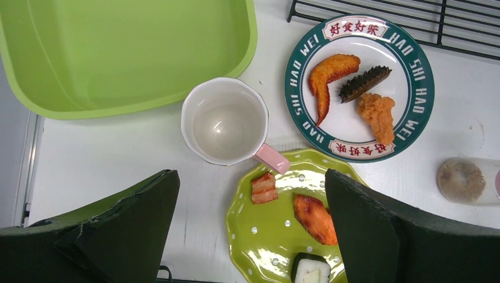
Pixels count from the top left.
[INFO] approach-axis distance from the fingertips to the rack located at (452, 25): 29 centimeters
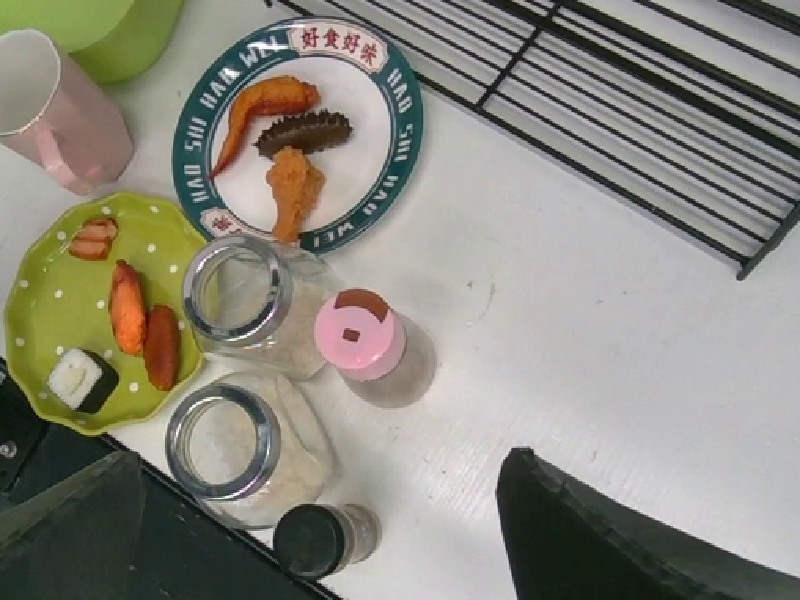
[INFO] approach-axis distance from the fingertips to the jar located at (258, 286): 22 centimeters
